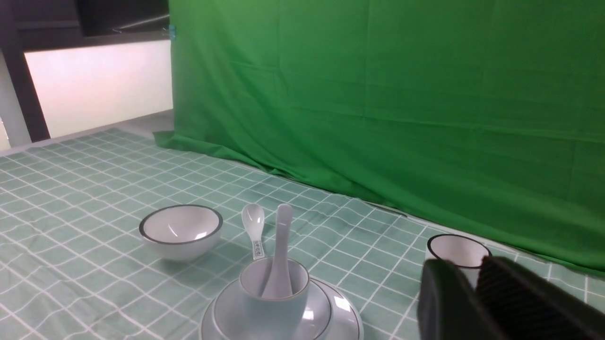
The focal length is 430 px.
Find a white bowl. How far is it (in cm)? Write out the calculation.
Position in the image: (179, 229)
Endpoints: (140, 232), (220, 232)
Span in pixels = 220 − 140 = 80 px
Real span ≈ 10.7 cm
Distance = focal length × real span ÷ span in pixels = 430 × 10.7 ÷ 80 = 57.5 cm
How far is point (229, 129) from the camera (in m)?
0.962
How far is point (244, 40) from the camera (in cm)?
88.2
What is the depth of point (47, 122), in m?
1.730
